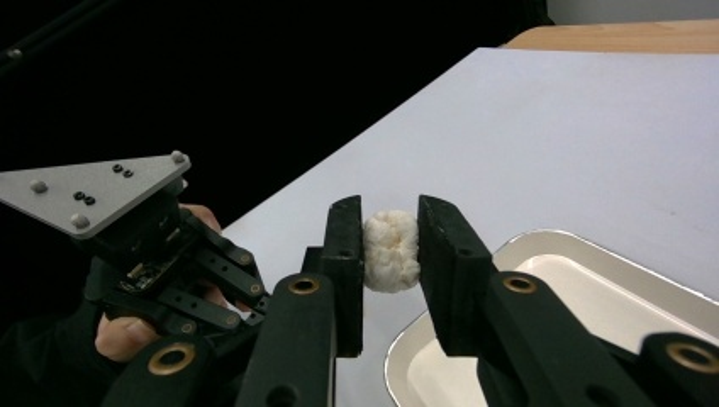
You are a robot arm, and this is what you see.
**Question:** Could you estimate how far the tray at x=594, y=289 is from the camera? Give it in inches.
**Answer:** Roughly 8.5in from the viewpoint.

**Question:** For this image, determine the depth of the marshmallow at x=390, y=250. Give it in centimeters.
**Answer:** Roughly 9.1cm from the viewpoint.

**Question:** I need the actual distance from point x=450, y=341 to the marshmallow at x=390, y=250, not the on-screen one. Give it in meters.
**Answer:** Looks like 0.025m.

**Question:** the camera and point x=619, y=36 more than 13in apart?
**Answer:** Yes

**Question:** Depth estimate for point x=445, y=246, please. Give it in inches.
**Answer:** It's 3.1in away.

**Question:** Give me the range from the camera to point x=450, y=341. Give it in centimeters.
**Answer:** Somewhere near 7.9cm.

